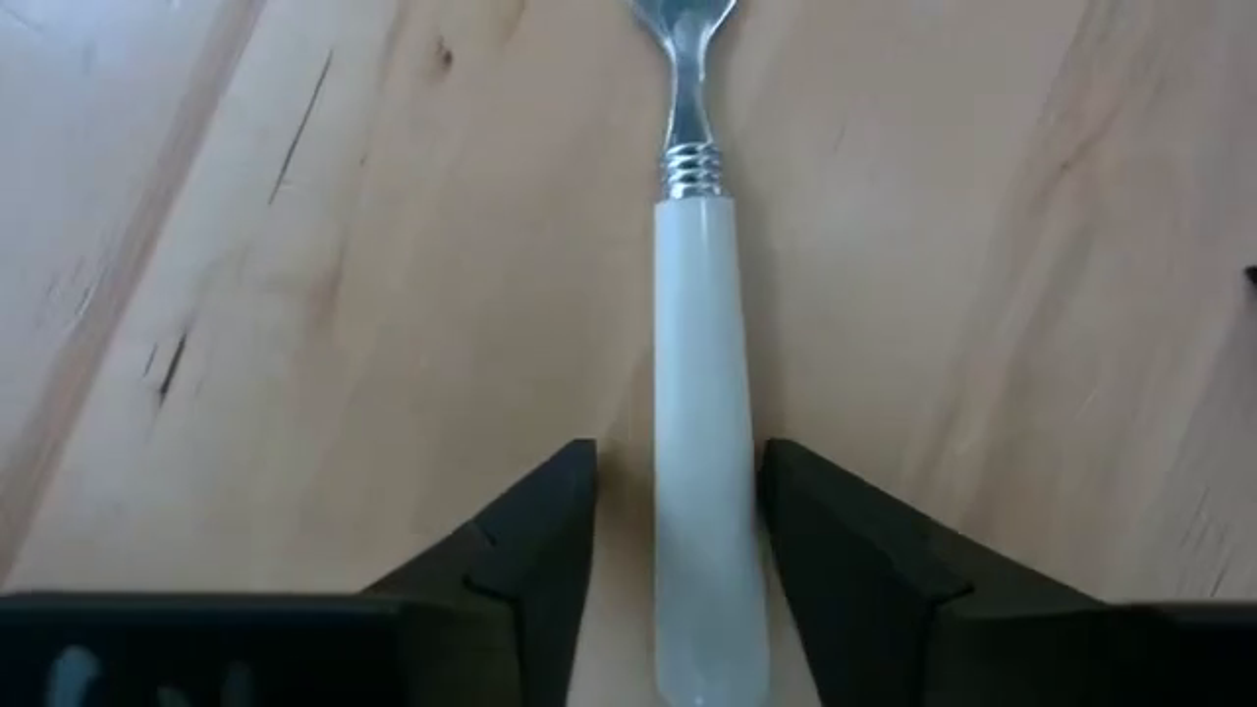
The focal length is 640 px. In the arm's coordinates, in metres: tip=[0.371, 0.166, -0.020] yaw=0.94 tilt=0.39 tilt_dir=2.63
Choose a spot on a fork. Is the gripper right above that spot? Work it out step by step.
Fork: at (710, 572)
Going straight down, the gripper lands at: (691, 470)
Error right in the picture ~ 0.001 m
Error up in the picture ~ -0.012 m
Picture right, in the arm's axes = (cos(yaw), sin(yaw)) = (cos(0.94), sin(0.94)) = (0.590, 0.808)
Picture up, in the arm's axes = (-sin(yaw), cos(yaw)) = (-0.808, 0.590)
Move = error right * picture right + error up * picture up = 0.001 * (0.590, 0.808) + (-0.012) * (-0.808, 0.590) = (0.010, -0.006) m
Target = tip + move = (0.371, 0.166) + (0.010, -0.006) = (0.381, 0.160) m
Distance to move = sqrt(0.010**2 + (-0.006)**2) = 0.012 m
Lined up (within 0.02 m)? 0.012 < 0.02, so yes
